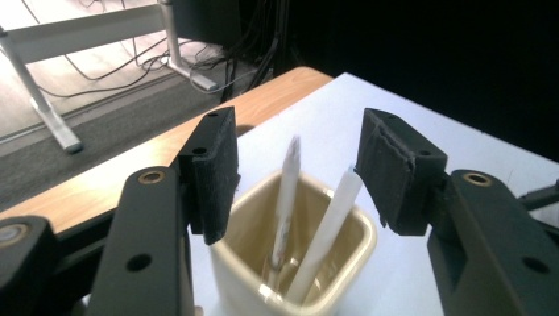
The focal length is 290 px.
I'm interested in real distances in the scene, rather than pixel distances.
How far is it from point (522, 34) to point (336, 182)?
832 millimetres

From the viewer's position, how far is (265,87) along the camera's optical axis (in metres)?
0.534

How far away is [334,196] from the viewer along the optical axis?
0.572 ft

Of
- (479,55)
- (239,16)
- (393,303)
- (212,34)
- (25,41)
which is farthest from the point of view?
(212,34)

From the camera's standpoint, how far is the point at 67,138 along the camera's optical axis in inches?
49.59

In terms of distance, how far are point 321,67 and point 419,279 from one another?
1270 mm

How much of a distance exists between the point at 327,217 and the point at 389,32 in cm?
108.1

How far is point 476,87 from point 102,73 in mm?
1950

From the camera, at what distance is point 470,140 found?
16.70 inches

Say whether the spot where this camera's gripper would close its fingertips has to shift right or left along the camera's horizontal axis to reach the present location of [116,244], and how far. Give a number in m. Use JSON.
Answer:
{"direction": "left", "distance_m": 0.037}

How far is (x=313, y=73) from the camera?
0.588 meters

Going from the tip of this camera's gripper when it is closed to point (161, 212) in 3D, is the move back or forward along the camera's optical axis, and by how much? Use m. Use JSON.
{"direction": "back", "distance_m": 0.043}

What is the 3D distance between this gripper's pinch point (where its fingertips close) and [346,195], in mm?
76

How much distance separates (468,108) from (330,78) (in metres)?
0.655

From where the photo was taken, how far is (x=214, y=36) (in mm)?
1821

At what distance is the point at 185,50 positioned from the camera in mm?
2059

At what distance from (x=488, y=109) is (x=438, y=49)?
0.837ft

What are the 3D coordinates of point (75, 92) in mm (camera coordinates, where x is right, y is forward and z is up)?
(-1134, 1579, 364)

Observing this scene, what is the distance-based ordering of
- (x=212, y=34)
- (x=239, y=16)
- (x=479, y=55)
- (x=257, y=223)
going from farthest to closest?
(x=212, y=34), (x=239, y=16), (x=479, y=55), (x=257, y=223)

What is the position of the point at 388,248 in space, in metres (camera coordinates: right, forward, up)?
(0.107, 0.282, -0.089)

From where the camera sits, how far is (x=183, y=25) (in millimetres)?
1844

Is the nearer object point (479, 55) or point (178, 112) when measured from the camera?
point (479, 55)

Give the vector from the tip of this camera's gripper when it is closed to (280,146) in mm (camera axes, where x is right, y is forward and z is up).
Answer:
(-4, 272, 10)

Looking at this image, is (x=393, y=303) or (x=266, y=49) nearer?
(x=393, y=303)

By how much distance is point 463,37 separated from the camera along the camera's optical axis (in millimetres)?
881

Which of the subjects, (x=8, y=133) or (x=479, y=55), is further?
(x=8, y=133)

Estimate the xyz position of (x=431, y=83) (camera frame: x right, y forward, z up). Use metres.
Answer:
(0.541, 1.012, 0.265)
